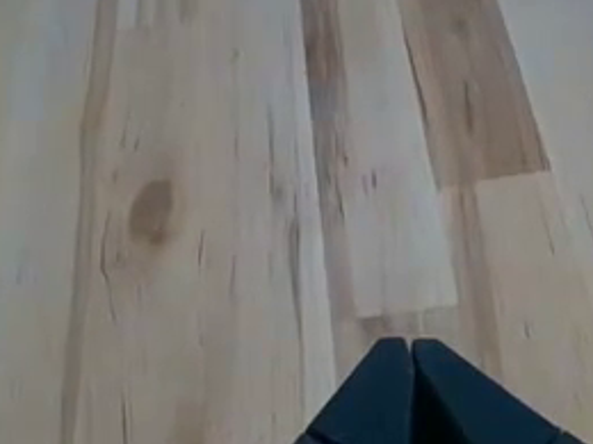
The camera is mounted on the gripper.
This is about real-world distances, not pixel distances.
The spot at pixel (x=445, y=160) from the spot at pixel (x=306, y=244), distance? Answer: 2.5 in
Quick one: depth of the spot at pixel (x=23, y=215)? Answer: 11.9 in
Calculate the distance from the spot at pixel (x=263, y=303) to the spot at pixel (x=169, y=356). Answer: 1.4 in
